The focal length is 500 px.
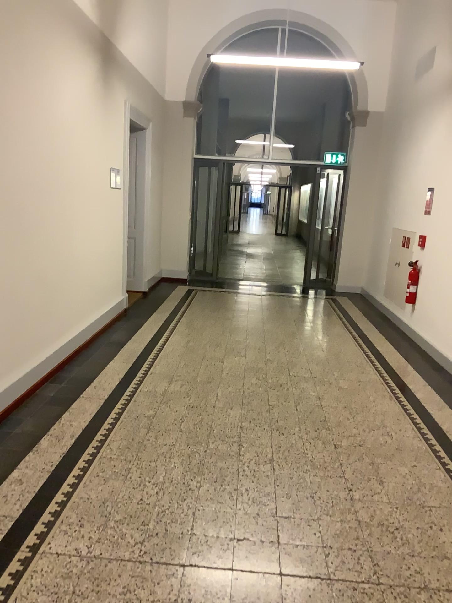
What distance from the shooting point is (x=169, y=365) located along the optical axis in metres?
4.46

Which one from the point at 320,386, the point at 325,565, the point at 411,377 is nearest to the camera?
the point at 325,565

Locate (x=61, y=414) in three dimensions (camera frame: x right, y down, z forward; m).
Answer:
(-1.10, 0.80, 3.35)

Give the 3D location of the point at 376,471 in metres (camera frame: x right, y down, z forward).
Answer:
(0.88, 1.02, 2.90)

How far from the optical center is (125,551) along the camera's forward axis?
2.13 meters

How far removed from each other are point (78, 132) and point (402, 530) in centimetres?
384

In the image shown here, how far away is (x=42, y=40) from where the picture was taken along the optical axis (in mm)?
3525

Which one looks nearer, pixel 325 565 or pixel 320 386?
pixel 325 565

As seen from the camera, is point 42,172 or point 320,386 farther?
point 320,386

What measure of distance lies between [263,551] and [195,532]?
320 millimetres

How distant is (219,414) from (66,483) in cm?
122

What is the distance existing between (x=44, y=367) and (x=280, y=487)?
2122 millimetres

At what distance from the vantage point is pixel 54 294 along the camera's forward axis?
3998 mm

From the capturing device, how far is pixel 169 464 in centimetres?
285

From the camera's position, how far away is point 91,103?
4719mm

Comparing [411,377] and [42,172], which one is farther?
[411,377]

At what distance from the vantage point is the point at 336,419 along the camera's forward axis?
3574mm

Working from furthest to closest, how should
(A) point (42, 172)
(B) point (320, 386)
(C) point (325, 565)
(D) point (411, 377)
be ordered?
(D) point (411, 377)
(B) point (320, 386)
(A) point (42, 172)
(C) point (325, 565)

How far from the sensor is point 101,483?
2.62m

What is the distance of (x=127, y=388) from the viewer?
387 cm

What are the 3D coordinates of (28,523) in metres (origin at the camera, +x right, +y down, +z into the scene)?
(-0.89, 1.03, 2.26)

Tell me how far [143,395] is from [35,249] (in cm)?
133

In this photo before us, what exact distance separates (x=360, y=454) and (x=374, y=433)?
13.9 inches
